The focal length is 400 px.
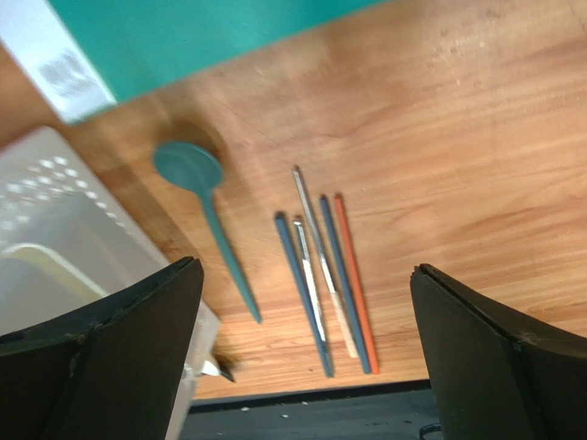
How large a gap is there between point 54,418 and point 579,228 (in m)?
0.28

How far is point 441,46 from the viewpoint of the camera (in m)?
0.19

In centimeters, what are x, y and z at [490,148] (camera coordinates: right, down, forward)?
(11.0, -4.0, 21.5)

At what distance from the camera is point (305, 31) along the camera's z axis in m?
0.19

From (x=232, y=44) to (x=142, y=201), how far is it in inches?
5.38

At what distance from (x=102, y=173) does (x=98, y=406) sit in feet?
0.72

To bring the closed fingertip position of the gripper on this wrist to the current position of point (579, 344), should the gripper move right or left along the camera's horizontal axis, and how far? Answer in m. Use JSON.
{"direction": "right", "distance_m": 0.047}

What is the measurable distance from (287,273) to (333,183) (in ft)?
0.29

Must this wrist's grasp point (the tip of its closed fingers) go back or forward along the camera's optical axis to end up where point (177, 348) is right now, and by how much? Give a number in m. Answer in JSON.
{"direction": "back", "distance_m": 0.025}

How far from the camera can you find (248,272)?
1.000 feet

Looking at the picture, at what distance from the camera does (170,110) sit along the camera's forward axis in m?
0.23

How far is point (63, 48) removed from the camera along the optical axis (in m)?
0.20

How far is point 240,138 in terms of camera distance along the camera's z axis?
23.6cm

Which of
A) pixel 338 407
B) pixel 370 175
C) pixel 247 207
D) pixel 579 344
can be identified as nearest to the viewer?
pixel 579 344

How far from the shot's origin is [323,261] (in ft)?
0.93

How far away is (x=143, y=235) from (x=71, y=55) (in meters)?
0.13

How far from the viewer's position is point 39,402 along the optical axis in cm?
6.3

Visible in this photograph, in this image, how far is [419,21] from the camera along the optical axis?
183 mm

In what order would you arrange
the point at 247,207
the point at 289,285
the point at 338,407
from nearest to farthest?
1. the point at 247,207
2. the point at 289,285
3. the point at 338,407

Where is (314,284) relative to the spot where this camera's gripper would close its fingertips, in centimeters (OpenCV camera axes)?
(1.2, 3.2, 15.0)

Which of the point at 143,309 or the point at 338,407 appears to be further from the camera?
the point at 338,407

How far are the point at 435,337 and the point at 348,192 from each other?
141mm

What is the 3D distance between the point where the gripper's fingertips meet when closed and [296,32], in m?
0.11

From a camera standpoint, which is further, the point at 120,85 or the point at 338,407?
the point at 338,407

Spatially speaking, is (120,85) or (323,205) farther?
(323,205)

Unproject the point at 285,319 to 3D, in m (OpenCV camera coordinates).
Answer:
(-0.007, 0.084, 0.332)

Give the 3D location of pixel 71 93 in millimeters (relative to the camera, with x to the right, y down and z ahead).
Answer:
(-121, -69, 217)
